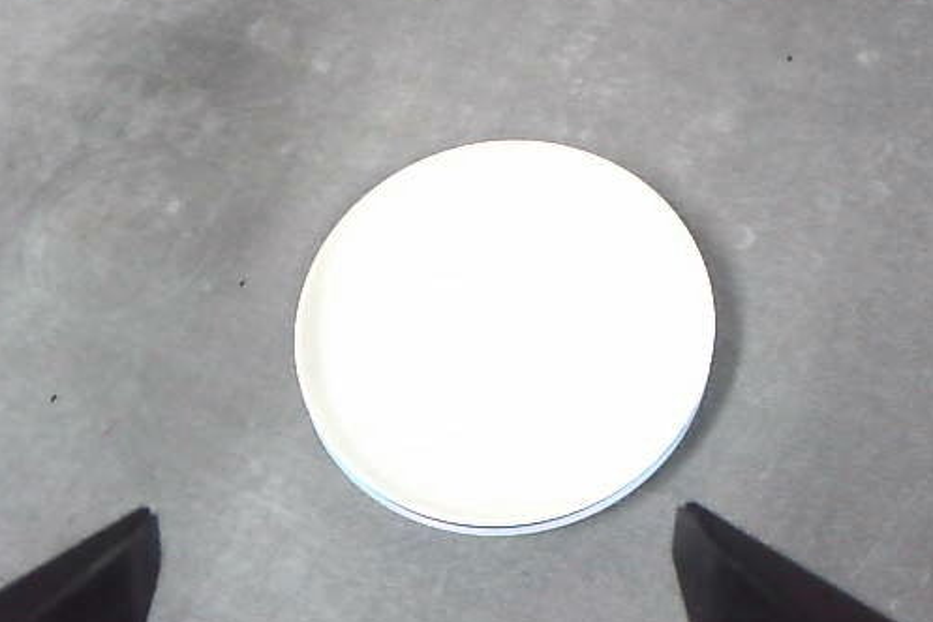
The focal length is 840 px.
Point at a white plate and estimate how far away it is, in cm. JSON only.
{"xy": [505, 335], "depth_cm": 43.5}
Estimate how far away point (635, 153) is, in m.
0.47
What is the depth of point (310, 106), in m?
0.54
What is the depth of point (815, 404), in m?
0.39
